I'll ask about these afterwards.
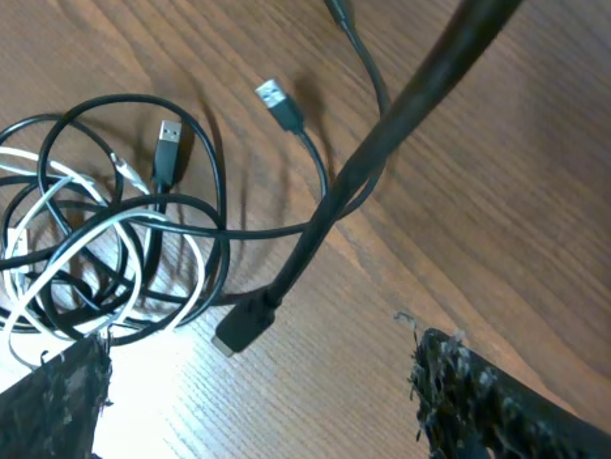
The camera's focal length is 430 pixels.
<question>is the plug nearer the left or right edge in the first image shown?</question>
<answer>Left</answer>
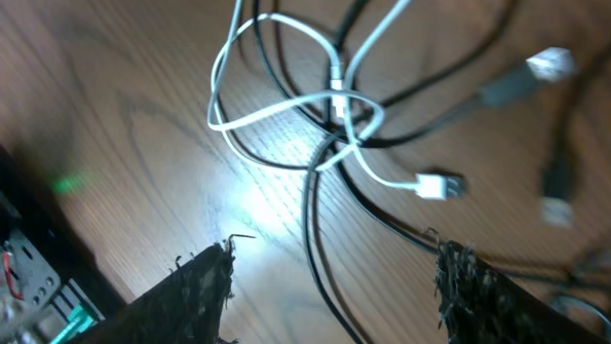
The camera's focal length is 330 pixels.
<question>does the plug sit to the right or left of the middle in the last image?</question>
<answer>Right</answer>
